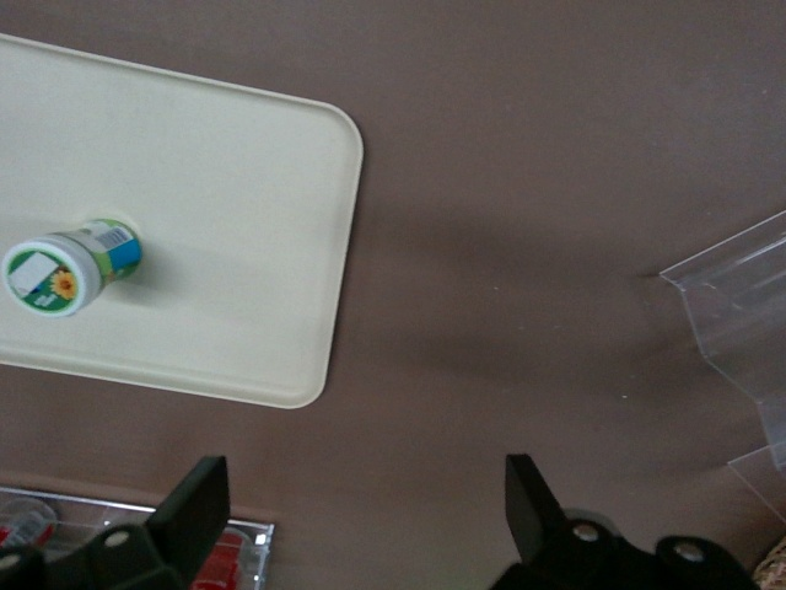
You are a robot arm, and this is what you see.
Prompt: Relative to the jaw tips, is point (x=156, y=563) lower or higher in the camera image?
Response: Lower.

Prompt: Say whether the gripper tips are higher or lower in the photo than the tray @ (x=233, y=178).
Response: Lower.

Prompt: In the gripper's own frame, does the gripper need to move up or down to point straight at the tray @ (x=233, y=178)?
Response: Up.

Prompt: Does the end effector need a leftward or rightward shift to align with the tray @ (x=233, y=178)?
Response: Left.

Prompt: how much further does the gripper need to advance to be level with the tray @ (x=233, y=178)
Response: 23.7 centimeters.

